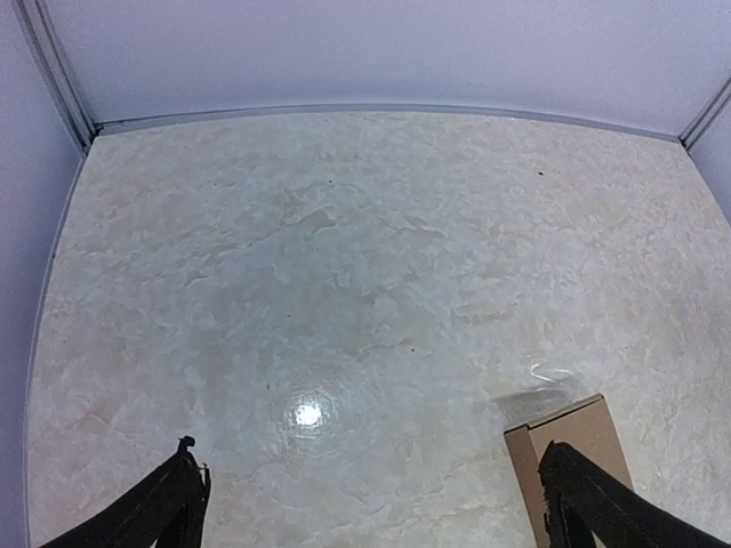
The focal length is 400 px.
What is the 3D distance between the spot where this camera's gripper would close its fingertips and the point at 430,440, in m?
0.277

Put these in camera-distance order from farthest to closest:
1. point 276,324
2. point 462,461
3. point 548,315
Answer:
1. point 548,315
2. point 276,324
3. point 462,461

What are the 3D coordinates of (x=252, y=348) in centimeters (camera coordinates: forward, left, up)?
(37.0, 10.8, -7.0)

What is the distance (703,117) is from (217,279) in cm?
98.9

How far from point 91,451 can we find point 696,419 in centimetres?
68.7

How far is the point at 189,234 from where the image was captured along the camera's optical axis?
423 mm

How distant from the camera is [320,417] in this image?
1.138ft

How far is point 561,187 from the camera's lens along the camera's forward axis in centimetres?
52.1

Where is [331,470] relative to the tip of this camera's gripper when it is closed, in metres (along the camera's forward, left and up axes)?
(0.230, 0.032, -0.121)

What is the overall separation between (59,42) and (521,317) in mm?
681

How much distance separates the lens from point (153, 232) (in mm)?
419

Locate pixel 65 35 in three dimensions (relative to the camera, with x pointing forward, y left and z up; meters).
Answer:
(0.361, 0.398, 0.316)

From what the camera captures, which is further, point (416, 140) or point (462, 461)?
point (416, 140)

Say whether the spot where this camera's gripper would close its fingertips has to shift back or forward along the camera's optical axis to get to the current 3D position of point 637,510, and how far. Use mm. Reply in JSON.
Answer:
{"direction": "back", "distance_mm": 38}

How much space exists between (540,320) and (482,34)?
1.295 ft

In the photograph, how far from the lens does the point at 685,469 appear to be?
1.110ft

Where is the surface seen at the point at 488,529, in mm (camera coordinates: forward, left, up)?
(308, -112, -233)

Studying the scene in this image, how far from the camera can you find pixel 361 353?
38.0 cm

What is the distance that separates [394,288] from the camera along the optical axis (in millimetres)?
418

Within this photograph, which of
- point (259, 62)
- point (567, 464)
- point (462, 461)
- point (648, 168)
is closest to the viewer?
point (567, 464)

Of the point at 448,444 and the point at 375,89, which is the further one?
the point at 375,89

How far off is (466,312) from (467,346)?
3.8cm

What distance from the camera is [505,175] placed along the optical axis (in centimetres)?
51.7

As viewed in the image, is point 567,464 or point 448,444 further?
point 448,444

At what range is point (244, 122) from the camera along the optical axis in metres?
0.516

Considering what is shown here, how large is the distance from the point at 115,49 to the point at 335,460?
563 millimetres

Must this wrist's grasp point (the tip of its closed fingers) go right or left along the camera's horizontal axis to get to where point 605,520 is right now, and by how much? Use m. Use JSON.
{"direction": "right", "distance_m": 0.047}
